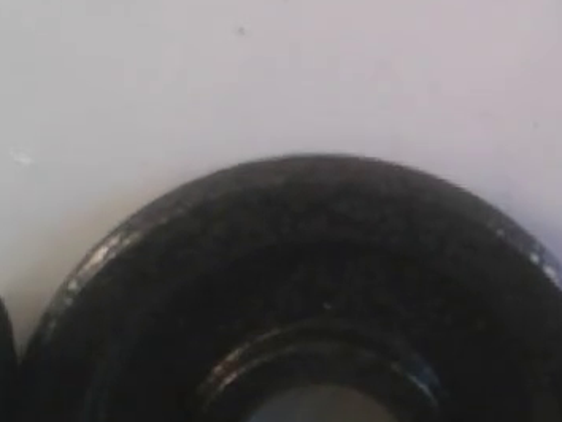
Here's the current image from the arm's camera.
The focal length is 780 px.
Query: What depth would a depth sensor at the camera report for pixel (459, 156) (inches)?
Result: 4.9 inches.
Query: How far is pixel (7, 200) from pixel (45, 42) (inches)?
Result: 1.0 inches.
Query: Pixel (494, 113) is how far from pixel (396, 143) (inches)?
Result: 0.7 inches.
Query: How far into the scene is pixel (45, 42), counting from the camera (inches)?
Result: 5.0 inches.
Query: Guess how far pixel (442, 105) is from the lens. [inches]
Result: 4.9 inches.
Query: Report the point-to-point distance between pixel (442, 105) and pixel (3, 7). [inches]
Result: 2.8 inches.
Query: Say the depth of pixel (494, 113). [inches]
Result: 4.9 inches.
